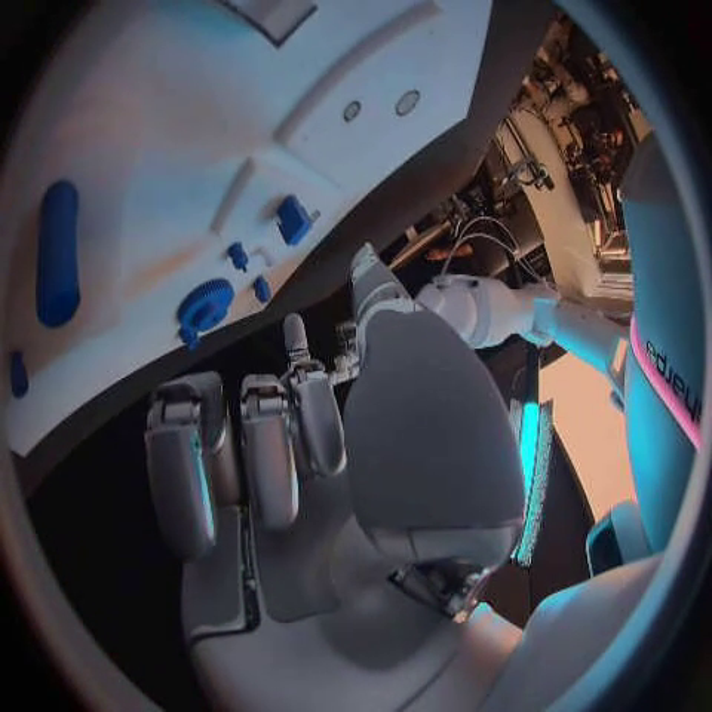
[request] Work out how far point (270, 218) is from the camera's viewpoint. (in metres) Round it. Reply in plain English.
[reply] Looks like 0.14 meters.
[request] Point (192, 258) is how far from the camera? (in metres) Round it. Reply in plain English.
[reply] I'd say 0.11 meters.
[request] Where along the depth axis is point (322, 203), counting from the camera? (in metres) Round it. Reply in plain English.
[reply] That's 0.18 meters.
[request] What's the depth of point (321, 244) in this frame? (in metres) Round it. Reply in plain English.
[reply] Roughly 0.28 meters from the viewpoint.
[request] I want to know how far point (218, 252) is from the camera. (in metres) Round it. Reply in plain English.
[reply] 0.14 meters or so.
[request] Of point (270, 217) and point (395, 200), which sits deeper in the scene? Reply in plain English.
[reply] Farther: point (395, 200)
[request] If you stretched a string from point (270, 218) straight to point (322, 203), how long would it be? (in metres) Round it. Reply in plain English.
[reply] About 0.06 meters, straight-line.
